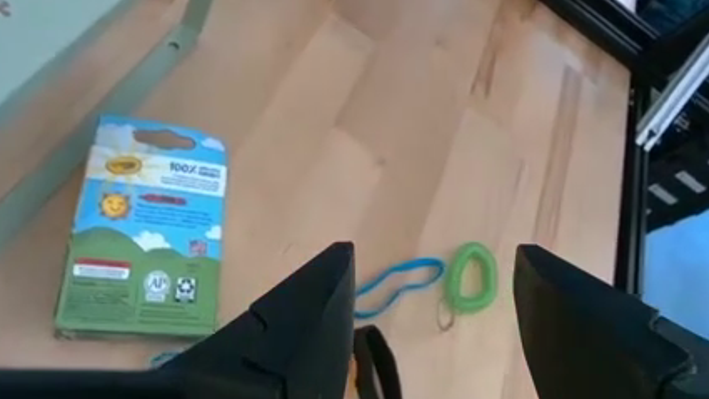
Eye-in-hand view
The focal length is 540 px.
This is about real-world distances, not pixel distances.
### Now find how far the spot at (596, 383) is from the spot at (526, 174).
41.1 centimeters

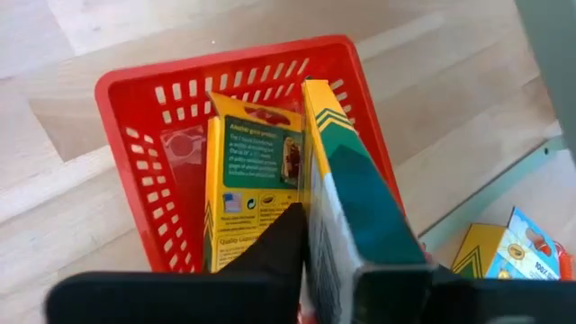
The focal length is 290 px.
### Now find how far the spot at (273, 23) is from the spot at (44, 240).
17.6 centimeters

